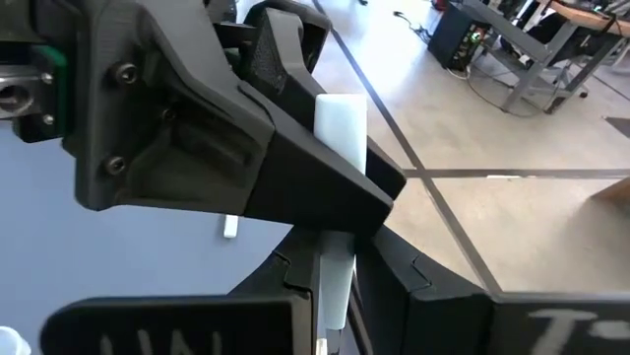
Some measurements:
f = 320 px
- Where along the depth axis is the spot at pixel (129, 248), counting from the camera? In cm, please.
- 35.6 centimeters
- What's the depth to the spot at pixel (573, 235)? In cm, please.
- 189.0 centimeters
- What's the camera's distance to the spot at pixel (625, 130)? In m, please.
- 3.239 meters
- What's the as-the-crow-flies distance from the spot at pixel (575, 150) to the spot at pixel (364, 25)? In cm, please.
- 245.5 centimeters
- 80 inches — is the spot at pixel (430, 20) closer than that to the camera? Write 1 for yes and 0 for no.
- 0
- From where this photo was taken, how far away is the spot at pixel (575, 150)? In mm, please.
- 2674 millimeters
